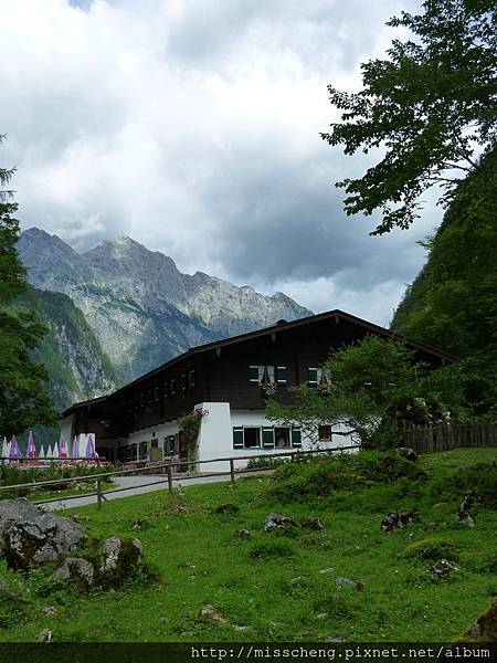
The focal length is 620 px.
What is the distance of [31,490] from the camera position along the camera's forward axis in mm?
27500

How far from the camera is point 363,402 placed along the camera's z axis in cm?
2795

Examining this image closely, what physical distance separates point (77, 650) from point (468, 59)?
1603 centimetres

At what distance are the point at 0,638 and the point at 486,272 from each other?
14240mm

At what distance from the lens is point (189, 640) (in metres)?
7.79

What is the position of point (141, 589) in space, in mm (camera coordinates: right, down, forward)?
(-1762, 4263, 10211)

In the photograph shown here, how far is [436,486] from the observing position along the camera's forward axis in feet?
57.9

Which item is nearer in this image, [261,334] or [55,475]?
[55,475]

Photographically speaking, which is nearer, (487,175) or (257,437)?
(487,175)

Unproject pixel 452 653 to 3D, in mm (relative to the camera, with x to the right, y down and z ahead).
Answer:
(1664, 2629, 5043)

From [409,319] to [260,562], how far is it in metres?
49.5

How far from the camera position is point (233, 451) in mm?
38062

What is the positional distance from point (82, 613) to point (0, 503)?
596 centimetres

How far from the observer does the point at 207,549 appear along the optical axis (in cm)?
1323

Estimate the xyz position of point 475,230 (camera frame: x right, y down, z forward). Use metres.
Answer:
(5.97, -2.66, 16.23)

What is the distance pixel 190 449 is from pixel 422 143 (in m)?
28.0

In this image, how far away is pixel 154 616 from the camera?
29.1ft

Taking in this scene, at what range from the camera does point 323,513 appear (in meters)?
16.8

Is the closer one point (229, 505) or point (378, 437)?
point (229, 505)

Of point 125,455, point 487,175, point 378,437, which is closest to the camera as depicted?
point 487,175

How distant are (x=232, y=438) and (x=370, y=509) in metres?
22.3

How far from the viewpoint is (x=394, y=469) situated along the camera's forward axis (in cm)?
2005

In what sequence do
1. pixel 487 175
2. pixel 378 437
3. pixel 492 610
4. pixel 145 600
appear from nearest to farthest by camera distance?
1. pixel 492 610
2. pixel 145 600
3. pixel 487 175
4. pixel 378 437
